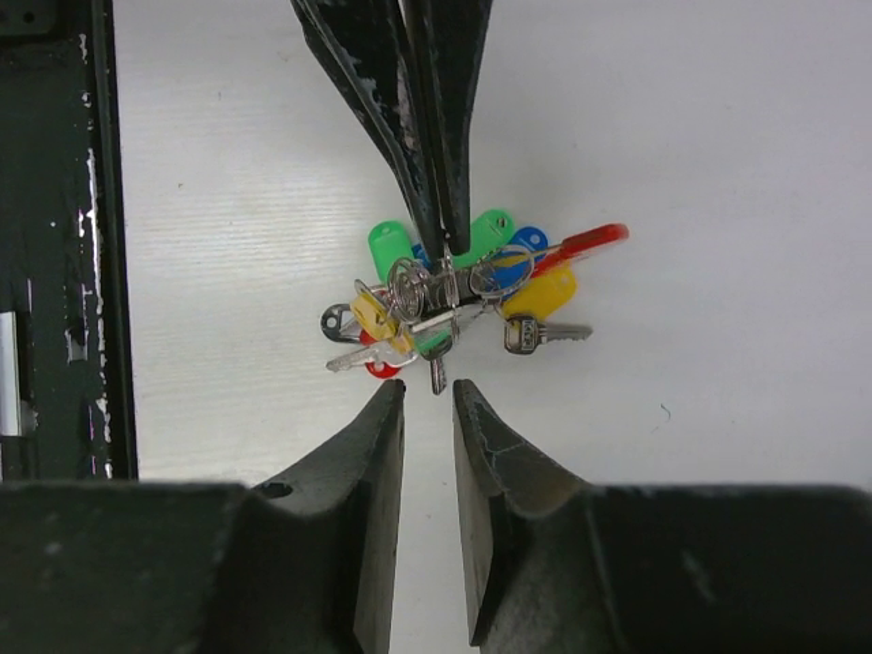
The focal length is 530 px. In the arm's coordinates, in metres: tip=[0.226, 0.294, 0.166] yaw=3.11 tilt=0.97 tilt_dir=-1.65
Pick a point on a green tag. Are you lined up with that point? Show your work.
Green tag: pixel (388, 237)
Where the gripper would land if lowered straight down: (415, 380)
Error right in the image ≈ -0.016 m
Error up in the image ≈ 0.081 m
Image right, in the arm's axes = (cos(yaw), sin(yaw)) = (cos(3.11), sin(3.11)) = (-1.000, 0.032)
Image up, in the arm's axes = (-sin(yaw), cos(yaw)) = (-0.032, -1.000)
Move = error right × image right + error up × image up = -0.016 × (-1.000, 0.032) + 0.081 × (-0.032, -1.000) = (0.013, -0.082) m
Goal = tip + move = (0.226, 0.294) + (0.013, -0.082) = (0.239, 0.212) m
Distance to move = √(0.013² + (-0.082)²) = 0.083 m
Lined up (within 0.02 m)? 0.083 ≥ 0.02, so no
